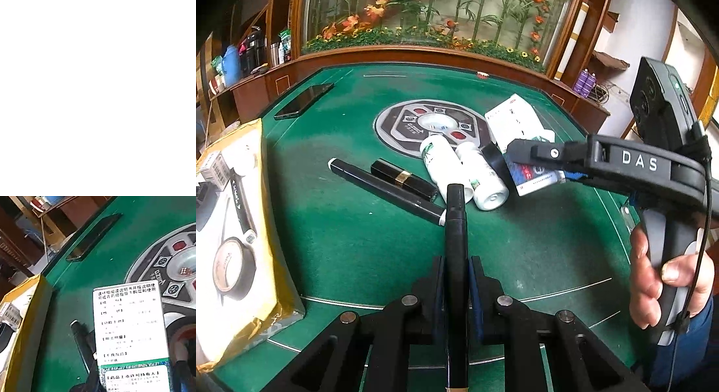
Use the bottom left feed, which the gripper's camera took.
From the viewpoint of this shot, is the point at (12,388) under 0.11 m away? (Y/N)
N
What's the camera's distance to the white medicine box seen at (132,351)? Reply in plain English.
The camera is separated from the white medicine box seen at (132,351) by 0.095 m.
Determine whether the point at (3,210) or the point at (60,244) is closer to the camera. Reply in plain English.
Looking at the point at (3,210) and the point at (60,244), the camera sits closer to the point at (60,244).
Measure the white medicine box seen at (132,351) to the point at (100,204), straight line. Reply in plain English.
Between the white medicine box seen at (132,351) and the point at (100,204), the distance is 1.595 m.
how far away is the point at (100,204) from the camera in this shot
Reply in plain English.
The point at (100,204) lies at roughly 1.538 m from the camera.
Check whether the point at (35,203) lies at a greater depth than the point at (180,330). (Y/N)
Y
